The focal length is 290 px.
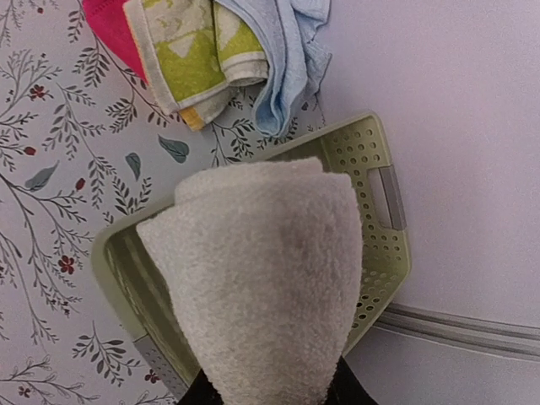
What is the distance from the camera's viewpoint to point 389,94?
276mm

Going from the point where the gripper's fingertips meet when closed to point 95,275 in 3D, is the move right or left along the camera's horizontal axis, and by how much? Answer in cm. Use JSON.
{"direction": "left", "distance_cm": 9.2}

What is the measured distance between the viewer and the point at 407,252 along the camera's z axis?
12.95 inches

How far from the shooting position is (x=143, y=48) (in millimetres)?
182

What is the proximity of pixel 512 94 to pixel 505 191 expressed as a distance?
0.10 meters

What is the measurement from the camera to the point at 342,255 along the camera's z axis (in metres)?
0.07

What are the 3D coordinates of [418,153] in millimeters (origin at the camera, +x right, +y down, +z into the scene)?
(159, -51, 281)

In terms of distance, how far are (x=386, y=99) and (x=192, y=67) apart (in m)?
0.20

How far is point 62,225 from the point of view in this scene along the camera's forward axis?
17.9 centimetres

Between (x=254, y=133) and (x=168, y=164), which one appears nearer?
(x=168, y=164)

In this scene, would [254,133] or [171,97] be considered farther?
[254,133]

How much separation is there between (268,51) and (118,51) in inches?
4.95

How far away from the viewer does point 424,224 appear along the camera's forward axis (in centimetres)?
30.7

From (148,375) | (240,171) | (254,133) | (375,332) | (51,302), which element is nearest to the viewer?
(240,171)

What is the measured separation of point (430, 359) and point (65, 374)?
0.41m

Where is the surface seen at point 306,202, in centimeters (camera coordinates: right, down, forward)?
(0.8, 0.0, 6.2)

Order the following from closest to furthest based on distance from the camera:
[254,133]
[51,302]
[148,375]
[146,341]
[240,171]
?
[240,171] < [146,341] < [51,302] < [148,375] < [254,133]

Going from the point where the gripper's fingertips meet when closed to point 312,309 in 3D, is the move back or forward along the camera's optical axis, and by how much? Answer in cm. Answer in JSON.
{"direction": "back", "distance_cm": 3.3}

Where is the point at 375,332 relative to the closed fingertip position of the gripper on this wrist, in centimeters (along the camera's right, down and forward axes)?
(15.8, 14.9, 29.7)

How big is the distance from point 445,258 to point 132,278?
338 mm

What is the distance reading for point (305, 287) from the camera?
6.0cm

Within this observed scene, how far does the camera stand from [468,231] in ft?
0.87

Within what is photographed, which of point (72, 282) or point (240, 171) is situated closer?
point (240, 171)

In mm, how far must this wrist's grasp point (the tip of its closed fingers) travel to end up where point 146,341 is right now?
90

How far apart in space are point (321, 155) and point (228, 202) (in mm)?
296

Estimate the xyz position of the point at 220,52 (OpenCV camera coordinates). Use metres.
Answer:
(-0.041, -0.121, 0.211)

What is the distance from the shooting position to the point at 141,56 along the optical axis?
0.18 metres
